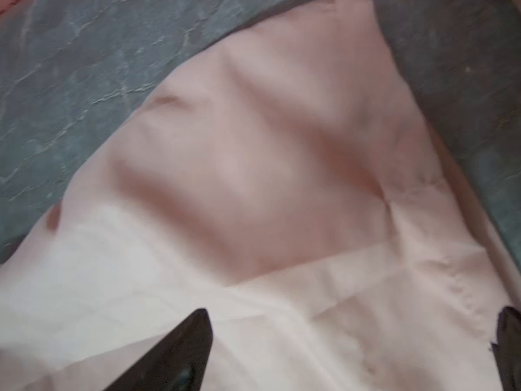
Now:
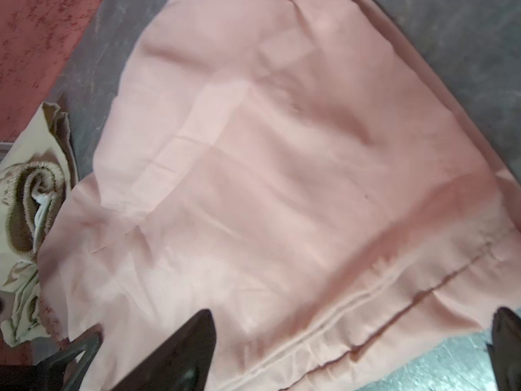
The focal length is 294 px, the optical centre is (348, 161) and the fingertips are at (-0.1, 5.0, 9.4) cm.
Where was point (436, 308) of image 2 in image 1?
out of view
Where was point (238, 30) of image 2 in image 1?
[290, 211]
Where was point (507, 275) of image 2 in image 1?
out of view
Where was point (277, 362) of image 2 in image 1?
out of view
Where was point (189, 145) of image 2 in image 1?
[166, 310]
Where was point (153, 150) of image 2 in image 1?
[101, 300]
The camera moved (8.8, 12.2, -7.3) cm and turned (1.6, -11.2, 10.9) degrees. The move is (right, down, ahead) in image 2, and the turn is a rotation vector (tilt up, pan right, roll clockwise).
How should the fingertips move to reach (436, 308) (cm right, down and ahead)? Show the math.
In image 1: out of view, so can't triangulate
Depth ≈ 15.8 cm
Right of the camera ≈ 4.8 cm
Down from the camera ≈ 7.4 cm
Offset = (right, down, depth) - fingertips = (4.8, 7.4, 15.8) - (-0.1, 5.0, 9.4) = (4.9, 2.4, 6.4) cm
Between the fingers? no
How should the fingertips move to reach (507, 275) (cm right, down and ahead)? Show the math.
In image 1: out of view, so can't triangulate
Depth ≈ 13.5 cm
Right of the camera ≈ 7.3 cm
Down from the camera ≈ 4.9 cm
Offset = (right, down, depth) - fingertips = (7.3, 4.9, 13.5) - (-0.1, 5.0, 9.4) = (7.4, -0.1, 4.1) cm
Between the fingers? no
